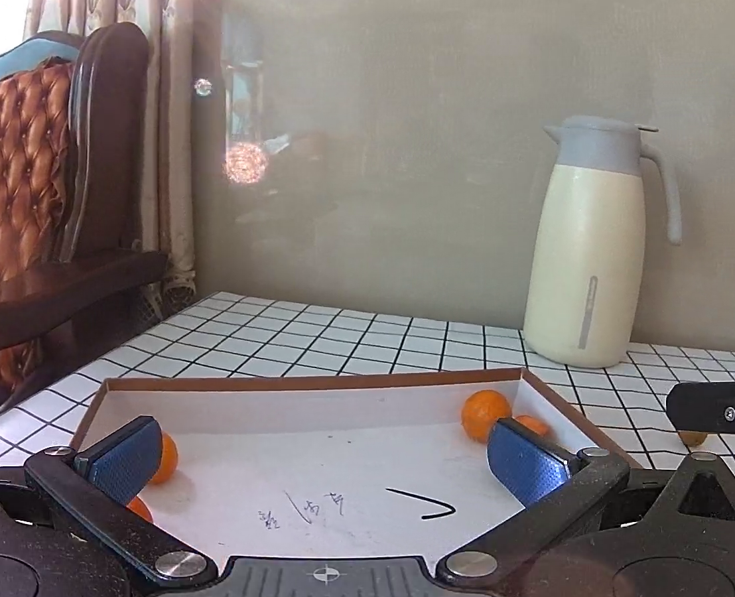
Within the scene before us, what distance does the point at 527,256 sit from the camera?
63.9cm

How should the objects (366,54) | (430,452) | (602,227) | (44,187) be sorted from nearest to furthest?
(430,452) → (602,227) → (44,187) → (366,54)

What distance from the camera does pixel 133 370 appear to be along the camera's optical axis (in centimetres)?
44.0

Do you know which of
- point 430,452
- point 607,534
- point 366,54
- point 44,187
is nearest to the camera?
point 607,534

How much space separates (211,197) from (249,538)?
0.576 m

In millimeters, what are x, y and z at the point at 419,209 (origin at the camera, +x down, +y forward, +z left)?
(-119, 658, -71)

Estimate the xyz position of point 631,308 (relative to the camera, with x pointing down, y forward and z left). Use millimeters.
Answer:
(11, 509, -301)

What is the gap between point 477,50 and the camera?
0.587 metres

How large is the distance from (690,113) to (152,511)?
742mm

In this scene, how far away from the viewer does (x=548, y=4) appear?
547 millimetres

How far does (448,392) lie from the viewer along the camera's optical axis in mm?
384

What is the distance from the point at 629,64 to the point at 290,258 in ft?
1.828

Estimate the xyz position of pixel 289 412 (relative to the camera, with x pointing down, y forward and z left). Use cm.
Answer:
(8.4, 35.6, 5.7)

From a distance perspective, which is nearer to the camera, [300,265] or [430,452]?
[430,452]

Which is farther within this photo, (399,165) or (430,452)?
(399,165)

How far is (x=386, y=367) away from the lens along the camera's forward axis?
0.499 metres

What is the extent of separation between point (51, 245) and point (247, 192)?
294mm

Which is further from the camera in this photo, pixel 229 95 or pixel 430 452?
pixel 229 95

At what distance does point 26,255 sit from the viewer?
53.1 cm

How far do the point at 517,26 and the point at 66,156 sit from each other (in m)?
0.618

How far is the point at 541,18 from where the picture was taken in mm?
555

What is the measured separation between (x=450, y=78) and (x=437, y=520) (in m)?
0.539

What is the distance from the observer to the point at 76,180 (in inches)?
21.78
